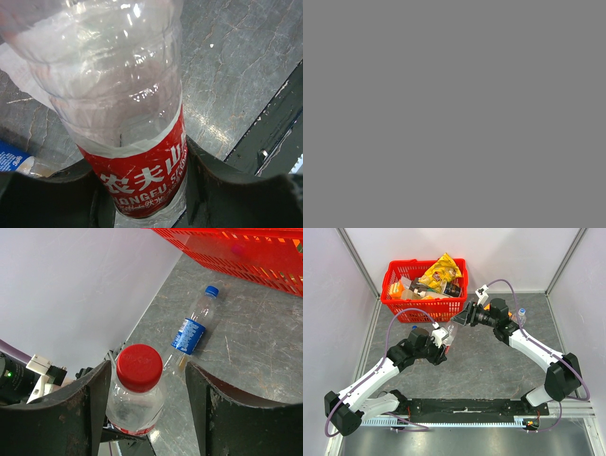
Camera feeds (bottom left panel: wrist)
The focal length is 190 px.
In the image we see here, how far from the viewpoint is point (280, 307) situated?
0.351 m

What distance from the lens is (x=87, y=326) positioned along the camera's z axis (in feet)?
2.376

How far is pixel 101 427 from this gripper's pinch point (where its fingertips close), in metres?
0.056

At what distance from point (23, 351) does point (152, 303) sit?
50.8 cm

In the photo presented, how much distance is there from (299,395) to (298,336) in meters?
0.098

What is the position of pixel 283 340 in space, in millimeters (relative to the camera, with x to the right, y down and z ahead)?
(239, -3, 330)

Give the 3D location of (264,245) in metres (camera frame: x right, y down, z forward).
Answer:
(0.136, -0.116, 0.219)

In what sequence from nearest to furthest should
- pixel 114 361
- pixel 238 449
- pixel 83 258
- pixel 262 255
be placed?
pixel 238 449 → pixel 262 255 → pixel 83 258 → pixel 114 361

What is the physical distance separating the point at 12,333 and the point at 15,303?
0.109 meters

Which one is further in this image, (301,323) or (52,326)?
(52,326)

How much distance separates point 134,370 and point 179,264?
0.588 m

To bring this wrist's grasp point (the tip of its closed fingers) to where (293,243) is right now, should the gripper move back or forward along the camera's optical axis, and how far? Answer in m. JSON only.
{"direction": "forward", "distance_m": 0.035}

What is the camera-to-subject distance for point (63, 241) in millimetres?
555

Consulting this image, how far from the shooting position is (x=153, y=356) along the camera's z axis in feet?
0.464

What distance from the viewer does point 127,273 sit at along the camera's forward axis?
0.679 metres

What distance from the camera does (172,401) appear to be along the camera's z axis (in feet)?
1.558

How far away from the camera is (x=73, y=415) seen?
0.075 metres

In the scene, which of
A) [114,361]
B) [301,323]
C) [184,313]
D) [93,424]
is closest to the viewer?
[93,424]

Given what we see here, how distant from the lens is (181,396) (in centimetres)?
45.8

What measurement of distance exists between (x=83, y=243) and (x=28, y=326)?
1.115 ft

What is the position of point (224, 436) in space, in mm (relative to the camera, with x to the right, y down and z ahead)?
(30, 37, 74)

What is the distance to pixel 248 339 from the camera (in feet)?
1.241

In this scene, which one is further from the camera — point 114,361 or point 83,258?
point 114,361

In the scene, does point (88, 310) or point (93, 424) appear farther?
point (88, 310)

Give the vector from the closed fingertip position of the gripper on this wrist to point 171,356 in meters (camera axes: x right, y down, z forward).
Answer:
(0.060, 0.022, 0.379)

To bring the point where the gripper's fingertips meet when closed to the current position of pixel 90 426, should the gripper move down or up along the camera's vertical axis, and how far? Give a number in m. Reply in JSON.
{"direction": "down", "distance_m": 0.027}

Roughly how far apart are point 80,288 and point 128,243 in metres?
0.225
